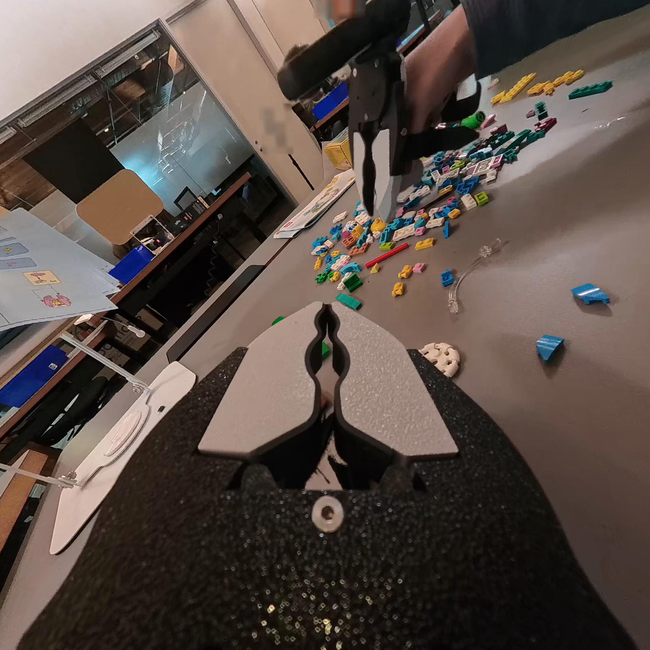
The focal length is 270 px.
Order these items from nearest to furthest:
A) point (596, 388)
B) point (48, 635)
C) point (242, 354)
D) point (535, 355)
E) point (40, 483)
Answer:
point (48, 635), point (242, 354), point (596, 388), point (535, 355), point (40, 483)

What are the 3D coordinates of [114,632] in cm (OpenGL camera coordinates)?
(-2.9, -4.2, -3.7)

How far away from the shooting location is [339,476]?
156mm

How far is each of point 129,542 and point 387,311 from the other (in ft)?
0.668

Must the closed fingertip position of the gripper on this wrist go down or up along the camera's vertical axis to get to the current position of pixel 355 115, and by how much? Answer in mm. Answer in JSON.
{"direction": "up", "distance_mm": 218}

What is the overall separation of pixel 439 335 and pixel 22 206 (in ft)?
14.557

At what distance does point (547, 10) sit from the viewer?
0.706 ft

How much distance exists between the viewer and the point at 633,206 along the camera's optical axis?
0.156m

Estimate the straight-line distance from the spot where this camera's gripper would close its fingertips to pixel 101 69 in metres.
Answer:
4.464

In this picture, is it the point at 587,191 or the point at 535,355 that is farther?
the point at 587,191

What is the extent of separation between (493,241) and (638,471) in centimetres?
16.0

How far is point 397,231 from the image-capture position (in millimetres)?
296

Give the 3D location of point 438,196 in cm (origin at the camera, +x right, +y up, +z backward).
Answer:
(12.7, 14.3, -30.4)

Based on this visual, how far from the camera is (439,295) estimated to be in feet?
0.666

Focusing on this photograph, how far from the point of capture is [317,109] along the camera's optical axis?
7.859ft

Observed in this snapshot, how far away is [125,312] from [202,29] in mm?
3853

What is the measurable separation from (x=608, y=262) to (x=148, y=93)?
14.941 feet

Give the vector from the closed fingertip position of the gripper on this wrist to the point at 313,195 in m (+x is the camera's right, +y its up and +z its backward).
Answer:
(-0.030, 0.322, -0.554)

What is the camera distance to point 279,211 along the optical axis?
4.272 metres

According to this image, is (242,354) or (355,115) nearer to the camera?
(242,354)

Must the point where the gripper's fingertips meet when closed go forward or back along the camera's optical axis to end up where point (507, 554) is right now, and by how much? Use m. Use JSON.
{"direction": "back", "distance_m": 0.099}

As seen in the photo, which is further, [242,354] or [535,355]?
[535,355]

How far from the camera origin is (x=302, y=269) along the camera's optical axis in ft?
1.329

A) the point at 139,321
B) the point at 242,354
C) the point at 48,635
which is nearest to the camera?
the point at 48,635

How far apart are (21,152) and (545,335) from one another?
4398 millimetres

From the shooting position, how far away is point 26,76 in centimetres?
251.6

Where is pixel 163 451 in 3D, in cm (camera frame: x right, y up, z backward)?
(-3.8, -2.9, -6.3)
